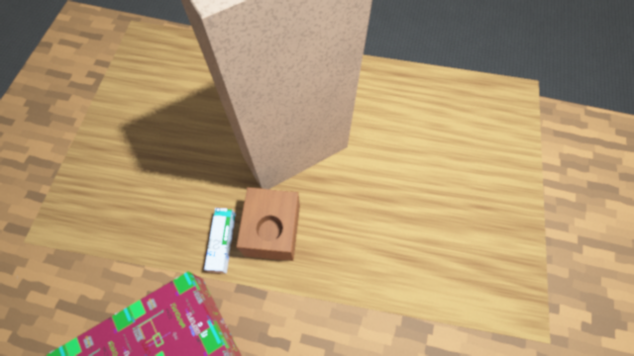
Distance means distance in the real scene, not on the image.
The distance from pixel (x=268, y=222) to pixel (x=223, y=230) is 5 cm.
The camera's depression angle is 67°.
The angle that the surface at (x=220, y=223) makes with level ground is 0°.
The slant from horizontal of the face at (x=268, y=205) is 0°.
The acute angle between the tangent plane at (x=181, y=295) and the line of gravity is 90°.
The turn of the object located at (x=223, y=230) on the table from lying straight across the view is 86°.
